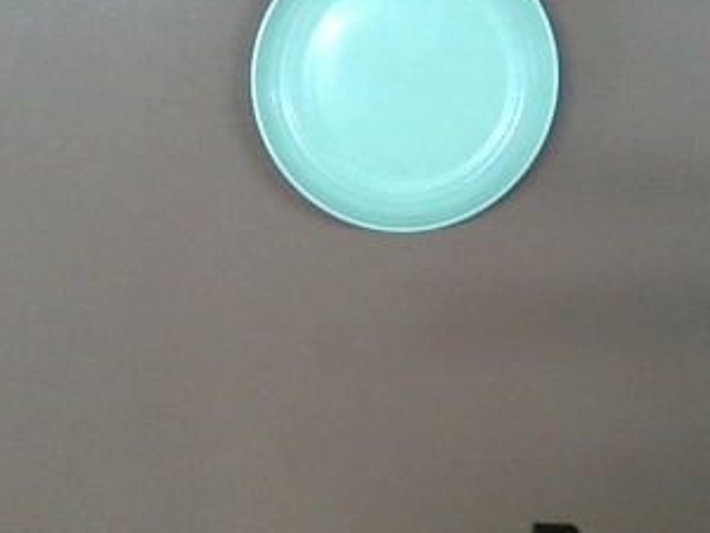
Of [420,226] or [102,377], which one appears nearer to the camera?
[420,226]

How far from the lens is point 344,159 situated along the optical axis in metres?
0.63

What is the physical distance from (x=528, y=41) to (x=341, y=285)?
0.21m

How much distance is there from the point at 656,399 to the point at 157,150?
1.309 feet

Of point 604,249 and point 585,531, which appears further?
point 585,531

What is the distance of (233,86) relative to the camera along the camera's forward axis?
0.62m

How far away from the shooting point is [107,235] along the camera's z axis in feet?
2.13

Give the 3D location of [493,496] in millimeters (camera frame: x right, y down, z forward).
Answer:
(102, 170, 695)

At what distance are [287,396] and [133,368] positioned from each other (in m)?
0.12

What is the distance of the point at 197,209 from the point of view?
2.113 feet

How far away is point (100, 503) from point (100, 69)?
1.069ft

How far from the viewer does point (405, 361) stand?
670 millimetres

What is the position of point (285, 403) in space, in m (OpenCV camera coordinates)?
(-0.052, 0.100, 0.679)

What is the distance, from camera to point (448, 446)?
26.98 inches

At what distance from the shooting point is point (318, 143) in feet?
2.05

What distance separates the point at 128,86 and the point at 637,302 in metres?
0.39

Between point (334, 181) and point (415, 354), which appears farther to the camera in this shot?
point (415, 354)

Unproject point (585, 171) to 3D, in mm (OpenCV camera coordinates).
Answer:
(158, -66, 636)

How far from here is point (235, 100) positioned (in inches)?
24.62

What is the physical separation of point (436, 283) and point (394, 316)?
39 millimetres

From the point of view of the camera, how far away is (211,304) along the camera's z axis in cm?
66.1
